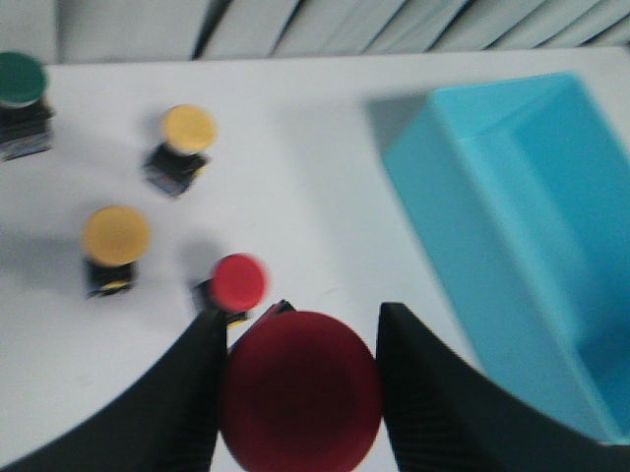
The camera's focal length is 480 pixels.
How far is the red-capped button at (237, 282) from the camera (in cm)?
32.3
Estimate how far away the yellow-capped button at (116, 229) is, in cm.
30.9
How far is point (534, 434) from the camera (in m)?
0.07
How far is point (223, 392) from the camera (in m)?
0.10
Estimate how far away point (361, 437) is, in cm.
10.2
